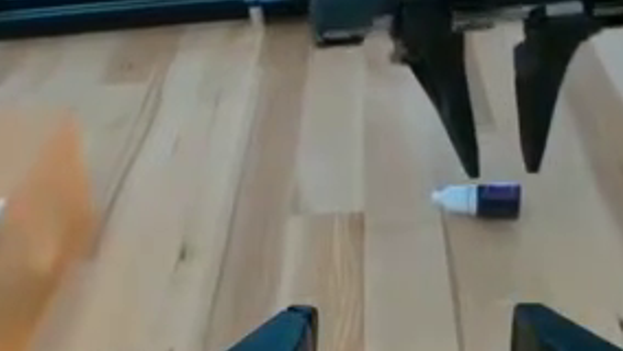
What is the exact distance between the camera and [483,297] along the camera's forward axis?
13.62 inches

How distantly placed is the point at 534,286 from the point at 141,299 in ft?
0.67

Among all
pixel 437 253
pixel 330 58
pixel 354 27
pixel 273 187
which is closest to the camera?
pixel 354 27

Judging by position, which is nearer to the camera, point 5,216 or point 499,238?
point 5,216

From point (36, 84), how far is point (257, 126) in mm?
218

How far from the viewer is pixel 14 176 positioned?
44.8 centimetres

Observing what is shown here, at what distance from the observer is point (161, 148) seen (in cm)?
50.0

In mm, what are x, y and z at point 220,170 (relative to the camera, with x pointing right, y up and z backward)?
(-58, 3, -468)

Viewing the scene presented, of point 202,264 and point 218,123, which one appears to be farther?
point 218,123

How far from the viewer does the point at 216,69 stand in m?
0.59

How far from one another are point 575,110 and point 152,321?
0.999 feet

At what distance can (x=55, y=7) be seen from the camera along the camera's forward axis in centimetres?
71.0

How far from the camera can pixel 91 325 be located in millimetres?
366

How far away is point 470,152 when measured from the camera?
36.1 centimetres

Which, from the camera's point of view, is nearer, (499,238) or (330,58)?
(499,238)

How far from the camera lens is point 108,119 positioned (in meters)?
0.54

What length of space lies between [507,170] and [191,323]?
0.21 metres

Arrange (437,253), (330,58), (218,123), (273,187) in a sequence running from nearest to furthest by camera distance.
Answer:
(437,253)
(273,187)
(218,123)
(330,58)

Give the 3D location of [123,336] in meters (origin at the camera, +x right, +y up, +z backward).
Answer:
(-0.093, -0.081, -0.357)

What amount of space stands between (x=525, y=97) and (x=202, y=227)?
196 millimetres

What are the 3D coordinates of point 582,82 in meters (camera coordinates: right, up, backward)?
(0.194, 0.067, -0.503)

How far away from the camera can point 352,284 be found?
365 millimetres

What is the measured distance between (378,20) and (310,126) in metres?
0.17
